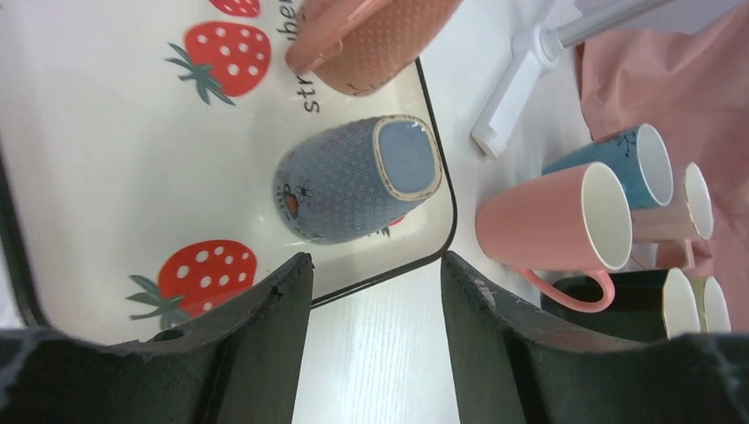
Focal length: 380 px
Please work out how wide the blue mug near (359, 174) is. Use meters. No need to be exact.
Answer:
0.06 meters
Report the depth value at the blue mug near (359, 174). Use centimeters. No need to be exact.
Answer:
18 centimeters
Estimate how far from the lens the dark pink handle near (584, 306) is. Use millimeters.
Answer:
308 millimeters
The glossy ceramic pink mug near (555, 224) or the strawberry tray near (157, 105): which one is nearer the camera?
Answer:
The strawberry tray
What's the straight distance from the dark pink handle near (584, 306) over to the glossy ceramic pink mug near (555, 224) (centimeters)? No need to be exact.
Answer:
9 centimeters
